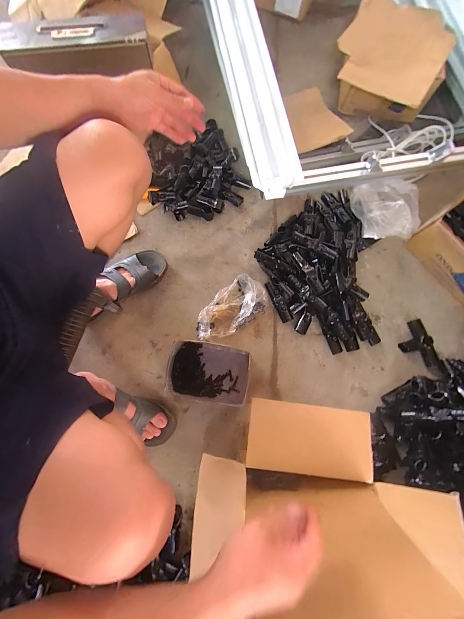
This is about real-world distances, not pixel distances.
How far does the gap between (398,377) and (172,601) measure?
0.699 meters

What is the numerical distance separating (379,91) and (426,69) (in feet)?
0.443

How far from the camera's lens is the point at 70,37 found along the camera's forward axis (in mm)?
732

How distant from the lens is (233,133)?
1020 mm

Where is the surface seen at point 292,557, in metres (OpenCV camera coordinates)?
(0.066, 0.268, 0.270)

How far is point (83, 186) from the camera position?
403 mm

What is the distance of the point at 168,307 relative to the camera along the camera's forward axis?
0.729 meters

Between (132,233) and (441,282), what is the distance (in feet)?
3.176

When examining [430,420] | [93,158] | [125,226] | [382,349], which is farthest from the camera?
[382,349]

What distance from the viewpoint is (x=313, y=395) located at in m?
0.683

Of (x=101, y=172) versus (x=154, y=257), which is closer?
(x=101, y=172)

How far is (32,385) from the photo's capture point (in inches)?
14.91

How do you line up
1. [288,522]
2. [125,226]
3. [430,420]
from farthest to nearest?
[430,420] → [125,226] → [288,522]

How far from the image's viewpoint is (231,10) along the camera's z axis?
87.9 cm

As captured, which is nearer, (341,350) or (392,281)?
(341,350)

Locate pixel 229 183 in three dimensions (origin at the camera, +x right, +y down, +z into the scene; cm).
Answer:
(-0.8, -40.2, 79.9)

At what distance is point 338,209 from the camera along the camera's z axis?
2.570 feet

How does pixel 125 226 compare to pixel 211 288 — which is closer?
pixel 125 226

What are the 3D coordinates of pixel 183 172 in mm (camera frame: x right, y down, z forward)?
(-154, -437, 795)

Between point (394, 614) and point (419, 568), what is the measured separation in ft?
0.320

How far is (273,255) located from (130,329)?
464 mm

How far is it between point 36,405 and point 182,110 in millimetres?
564

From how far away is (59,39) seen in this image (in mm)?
722
